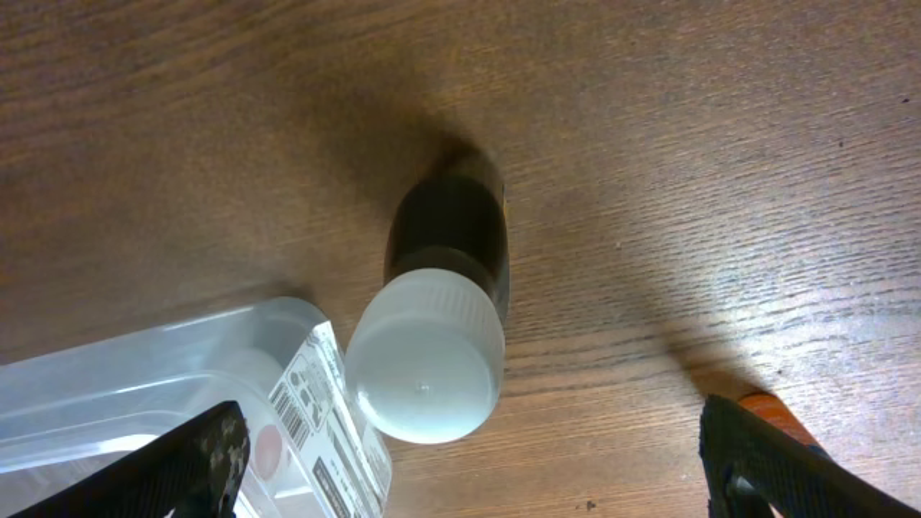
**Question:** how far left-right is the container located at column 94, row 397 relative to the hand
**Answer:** left by 11.6 cm

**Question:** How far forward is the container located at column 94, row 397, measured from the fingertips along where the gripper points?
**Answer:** 4.3 cm

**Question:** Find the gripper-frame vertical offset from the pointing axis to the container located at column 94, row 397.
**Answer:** down by 3.1 cm

